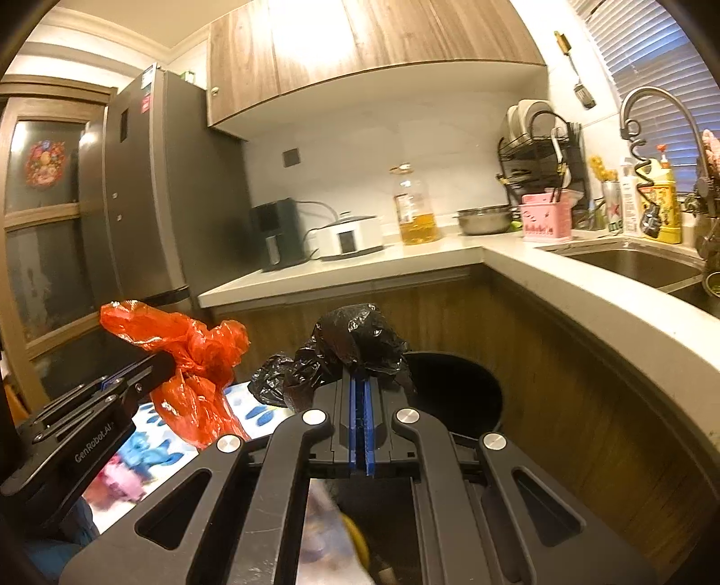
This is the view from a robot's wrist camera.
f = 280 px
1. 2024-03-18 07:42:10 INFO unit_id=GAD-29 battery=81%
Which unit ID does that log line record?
The log line records the unit ID GAD-29.
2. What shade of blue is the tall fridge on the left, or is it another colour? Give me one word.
Grey
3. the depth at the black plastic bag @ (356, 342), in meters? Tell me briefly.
Roughly 0.108m from the viewpoint.
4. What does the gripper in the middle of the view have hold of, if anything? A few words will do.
A black plastic bag
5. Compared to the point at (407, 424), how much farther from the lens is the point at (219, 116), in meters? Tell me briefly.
0.868m behind.
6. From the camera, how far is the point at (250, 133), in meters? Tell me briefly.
Close to 1.212m.
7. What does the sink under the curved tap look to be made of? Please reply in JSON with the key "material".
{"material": "metal"}
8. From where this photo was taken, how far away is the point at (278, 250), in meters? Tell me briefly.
Around 1.145m.
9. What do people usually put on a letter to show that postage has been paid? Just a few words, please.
A postage stamp
